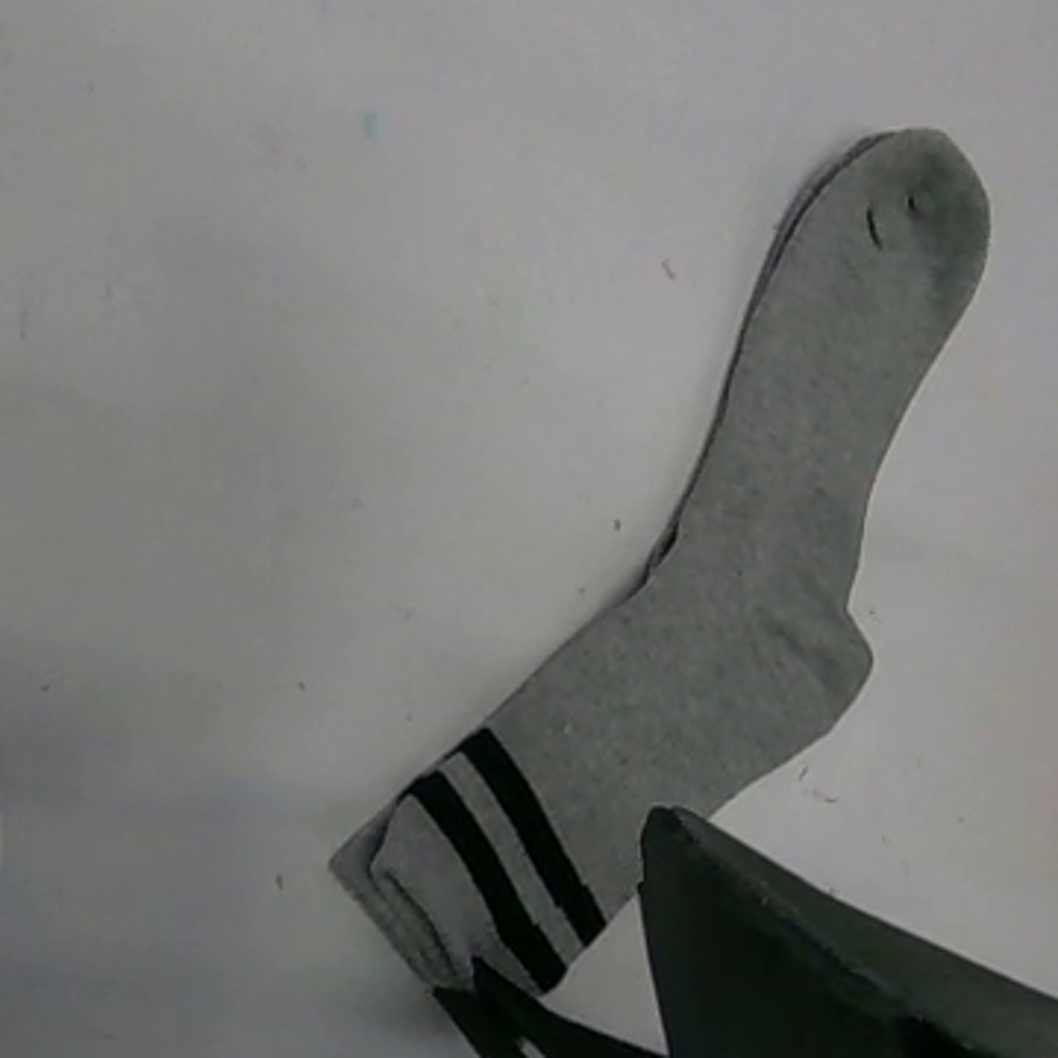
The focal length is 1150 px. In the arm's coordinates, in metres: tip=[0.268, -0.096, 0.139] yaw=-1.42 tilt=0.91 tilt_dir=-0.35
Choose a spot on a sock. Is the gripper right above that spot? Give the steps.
Sock: at (747, 624)
Spot straight below the gripper: (34, 707)
Gap right in the image ≈ 0.229 m
Gap up in the image ≈ 0.014 m
Image right, in the arm's axes = (cos(yaw), sin(yaw)) = (cos(-1.42), sin(-1.42)) = (0.150, -0.989)
Image up, in the arm's axes = (-sin(yaw), cos(yaw)) = (0.989, 0.150)
Move = gap right * image right + gap up * image up = 0.229 * (0.150, -0.989) + 0.014 * (0.989, 0.150) = (0.048, -0.224) m
Goal = tip + move = (0.268, -0.096) + (0.048, -0.224) = (0.316, -0.320) m
Distance to move = sqrt(0.048^2 + (-0.224)^2) = 0.229 m
Lined up (within 0.02 m)? 0.229 >= 0.02, so no
